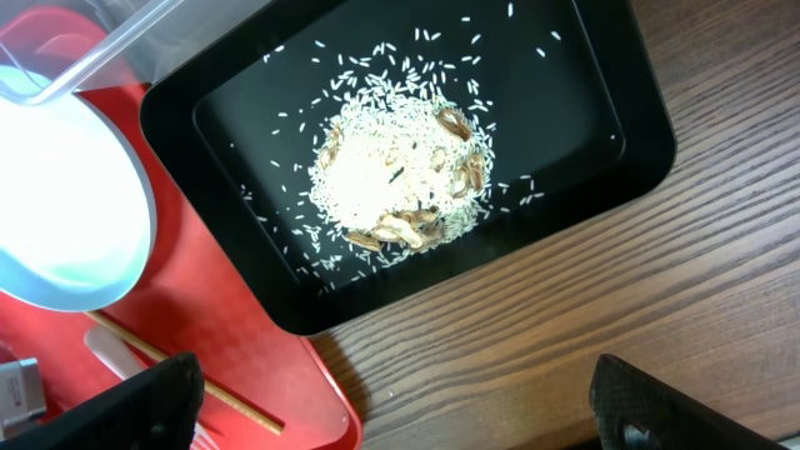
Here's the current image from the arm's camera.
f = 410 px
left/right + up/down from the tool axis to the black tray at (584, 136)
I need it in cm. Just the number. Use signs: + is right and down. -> +11.7, -1.6
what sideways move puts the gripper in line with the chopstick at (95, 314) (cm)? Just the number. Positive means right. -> -25.9
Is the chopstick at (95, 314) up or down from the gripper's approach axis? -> down
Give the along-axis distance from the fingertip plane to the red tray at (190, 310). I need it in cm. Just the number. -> 20.1
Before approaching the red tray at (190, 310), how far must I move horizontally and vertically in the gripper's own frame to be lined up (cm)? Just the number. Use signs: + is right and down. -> -17.1, +13.3
